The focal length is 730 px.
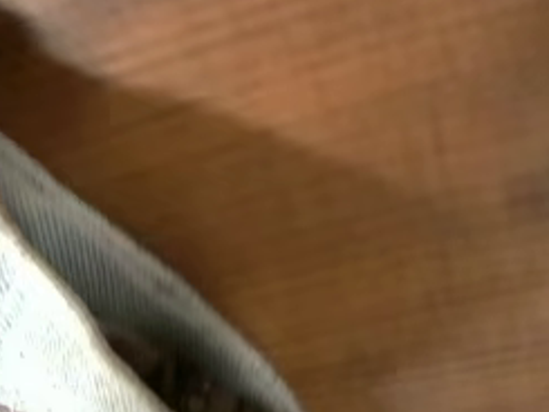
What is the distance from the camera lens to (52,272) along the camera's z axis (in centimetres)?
8.7

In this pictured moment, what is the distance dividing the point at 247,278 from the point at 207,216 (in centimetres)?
1.0

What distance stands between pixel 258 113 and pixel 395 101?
15 mm

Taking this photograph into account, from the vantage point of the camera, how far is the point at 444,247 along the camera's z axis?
86 mm

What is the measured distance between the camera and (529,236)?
8.5 cm

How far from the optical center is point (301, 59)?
0.247 ft

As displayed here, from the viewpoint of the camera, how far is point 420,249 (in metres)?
0.087

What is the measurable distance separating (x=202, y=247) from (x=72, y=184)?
1.7cm

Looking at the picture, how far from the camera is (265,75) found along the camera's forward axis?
7.6cm

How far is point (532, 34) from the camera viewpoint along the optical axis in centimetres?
7.2

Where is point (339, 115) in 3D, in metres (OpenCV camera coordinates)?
(0.007, -0.010, 0.078)

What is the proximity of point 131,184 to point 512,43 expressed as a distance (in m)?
0.044

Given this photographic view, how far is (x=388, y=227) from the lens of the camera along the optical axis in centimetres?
8.5

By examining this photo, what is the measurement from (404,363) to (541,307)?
0.062ft

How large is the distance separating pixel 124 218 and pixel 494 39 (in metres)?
0.046

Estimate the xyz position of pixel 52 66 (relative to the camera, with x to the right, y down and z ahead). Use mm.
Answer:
(-24, -15, 77)

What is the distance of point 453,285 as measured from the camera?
0.293ft

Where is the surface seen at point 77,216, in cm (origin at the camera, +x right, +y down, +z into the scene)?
(-2.3, 0.1, 8.5)
